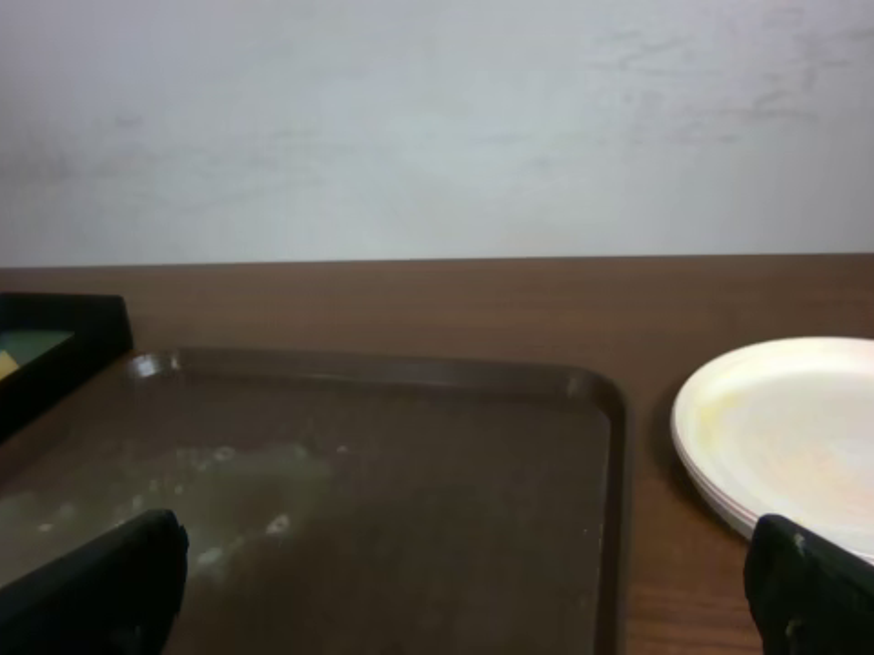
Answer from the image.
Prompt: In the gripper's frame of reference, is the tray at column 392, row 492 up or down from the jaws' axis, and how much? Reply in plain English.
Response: It's 160 millimetres down.

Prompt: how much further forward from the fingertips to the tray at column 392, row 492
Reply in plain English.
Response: Estimated 201 millimetres.

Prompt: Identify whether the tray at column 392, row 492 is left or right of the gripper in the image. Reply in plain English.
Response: From what I can see, left.

